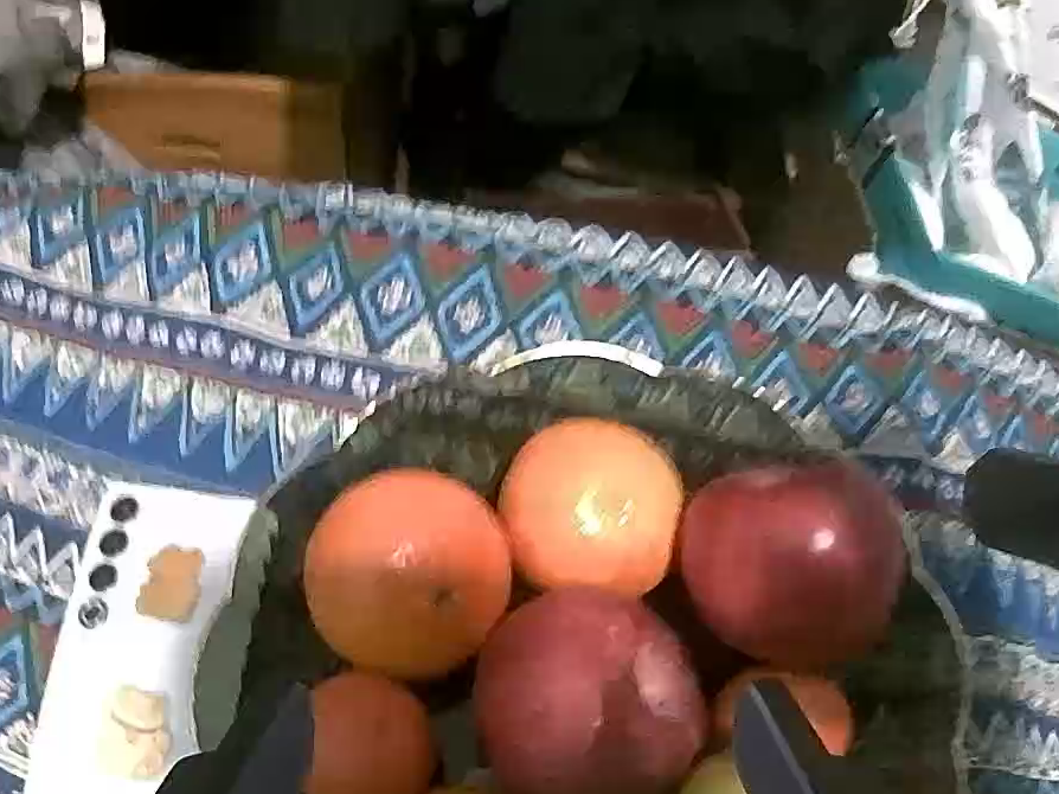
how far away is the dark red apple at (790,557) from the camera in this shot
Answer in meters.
~0.201 meters
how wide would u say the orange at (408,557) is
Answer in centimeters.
~6.1 centimeters
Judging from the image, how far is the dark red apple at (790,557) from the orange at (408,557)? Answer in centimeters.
~11.2 centimeters
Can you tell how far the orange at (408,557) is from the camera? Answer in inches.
~8.2 inches
